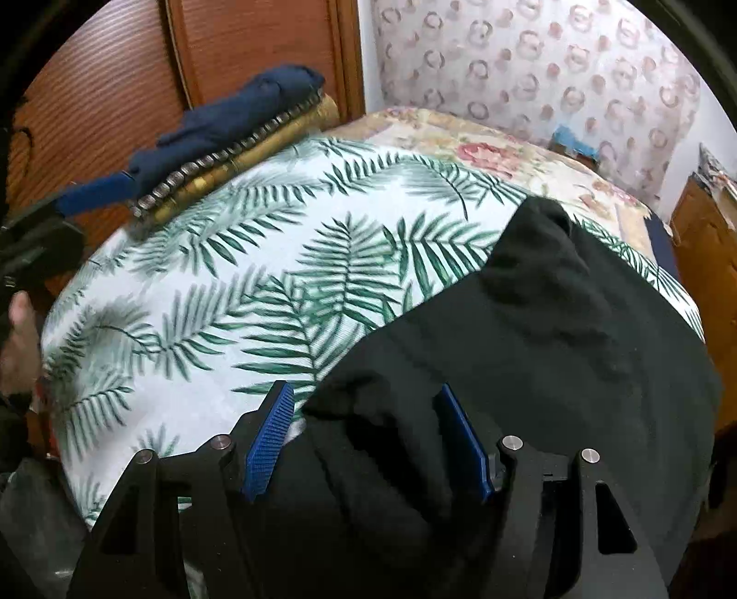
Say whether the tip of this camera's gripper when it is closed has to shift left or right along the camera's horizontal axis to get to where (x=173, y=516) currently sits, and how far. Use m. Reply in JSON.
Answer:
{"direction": "left", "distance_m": 0.053}

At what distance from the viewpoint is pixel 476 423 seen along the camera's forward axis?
3.09 inches

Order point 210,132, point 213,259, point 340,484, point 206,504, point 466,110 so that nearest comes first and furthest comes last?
1. point 206,504
2. point 340,484
3. point 213,259
4. point 210,132
5. point 466,110

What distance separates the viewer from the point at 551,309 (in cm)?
12.1

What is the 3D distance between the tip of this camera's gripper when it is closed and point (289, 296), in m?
0.067

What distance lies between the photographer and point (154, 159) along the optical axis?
19.1cm

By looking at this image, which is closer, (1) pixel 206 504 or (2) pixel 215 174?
(1) pixel 206 504

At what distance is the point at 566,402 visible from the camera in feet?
0.318

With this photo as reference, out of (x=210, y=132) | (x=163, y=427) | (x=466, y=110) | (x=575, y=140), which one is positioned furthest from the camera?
(x=466, y=110)

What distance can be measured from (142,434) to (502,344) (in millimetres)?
185

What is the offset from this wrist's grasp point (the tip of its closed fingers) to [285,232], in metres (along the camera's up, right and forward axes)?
(0.092, -0.059, 0.058)

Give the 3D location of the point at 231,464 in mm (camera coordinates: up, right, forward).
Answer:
(-41, -37, 62)

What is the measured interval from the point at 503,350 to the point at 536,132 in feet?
6.327

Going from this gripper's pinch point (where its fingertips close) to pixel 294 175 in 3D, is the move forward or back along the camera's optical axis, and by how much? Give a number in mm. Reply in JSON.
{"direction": "forward", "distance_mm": 112}

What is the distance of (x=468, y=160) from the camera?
2.526 ft

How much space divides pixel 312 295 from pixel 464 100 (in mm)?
1992

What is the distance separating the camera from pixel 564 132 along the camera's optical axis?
3.804 feet

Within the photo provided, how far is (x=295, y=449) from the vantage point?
0.095m

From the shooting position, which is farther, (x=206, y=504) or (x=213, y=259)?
(x=213, y=259)

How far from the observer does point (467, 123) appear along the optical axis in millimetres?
1010

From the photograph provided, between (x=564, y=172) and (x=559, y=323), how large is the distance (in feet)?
3.401

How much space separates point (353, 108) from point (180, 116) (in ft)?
2.635

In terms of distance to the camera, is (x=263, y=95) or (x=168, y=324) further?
(x=263, y=95)

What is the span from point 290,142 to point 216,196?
0.369 feet

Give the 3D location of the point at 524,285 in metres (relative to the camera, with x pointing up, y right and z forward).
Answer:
(0.013, 0.079, 0.129)

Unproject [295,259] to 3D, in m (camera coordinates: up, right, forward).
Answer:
(0.033, -0.045, 0.170)

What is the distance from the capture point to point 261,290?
0.512ft
